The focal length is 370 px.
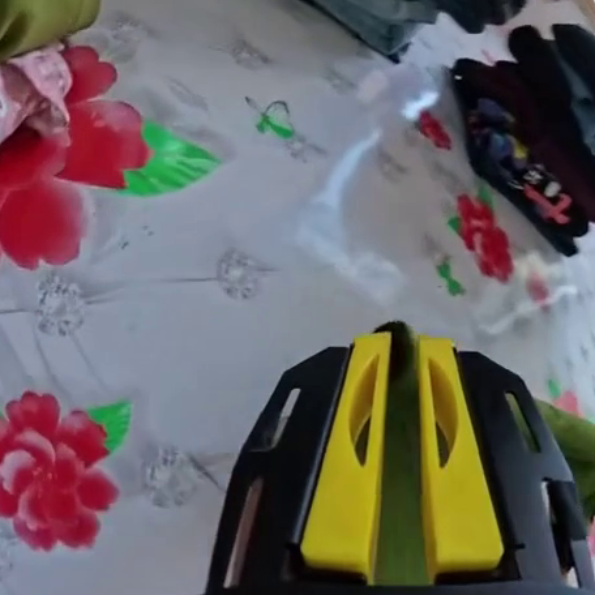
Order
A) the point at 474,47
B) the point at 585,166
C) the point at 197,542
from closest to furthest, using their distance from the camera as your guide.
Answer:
the point at 197,542
the point at 585,166
the point at 474,47

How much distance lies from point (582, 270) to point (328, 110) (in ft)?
2.73

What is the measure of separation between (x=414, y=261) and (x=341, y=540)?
37.7cm

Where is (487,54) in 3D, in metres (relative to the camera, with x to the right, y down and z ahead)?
(0.520, -0.777, 0.900)

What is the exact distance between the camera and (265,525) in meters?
0.07

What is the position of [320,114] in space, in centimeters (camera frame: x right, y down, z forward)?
(1.6, -20.7, 39.6)

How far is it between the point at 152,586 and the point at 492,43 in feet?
5.04

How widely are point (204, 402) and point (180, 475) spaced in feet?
0.17

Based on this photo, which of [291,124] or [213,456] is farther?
[291,124]

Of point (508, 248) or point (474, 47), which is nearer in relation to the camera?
point (508, 248)

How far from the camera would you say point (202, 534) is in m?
0.21

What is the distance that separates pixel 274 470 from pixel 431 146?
0.55m

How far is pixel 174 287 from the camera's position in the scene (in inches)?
10.21

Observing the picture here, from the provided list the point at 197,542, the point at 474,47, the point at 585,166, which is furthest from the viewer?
the point at 474,47

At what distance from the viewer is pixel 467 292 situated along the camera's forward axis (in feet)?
1.46

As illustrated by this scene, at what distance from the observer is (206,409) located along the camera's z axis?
24.4 centimetres

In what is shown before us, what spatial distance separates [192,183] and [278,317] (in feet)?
0.42

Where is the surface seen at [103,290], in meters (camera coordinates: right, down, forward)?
(-0.129, -0.007, 0.234)

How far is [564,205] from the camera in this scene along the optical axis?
57.8 cm

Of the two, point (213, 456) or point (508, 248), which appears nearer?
point (213, 456)

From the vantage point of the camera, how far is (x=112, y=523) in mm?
187

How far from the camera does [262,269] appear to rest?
300mm

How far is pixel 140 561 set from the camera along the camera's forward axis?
18.4 centimetres
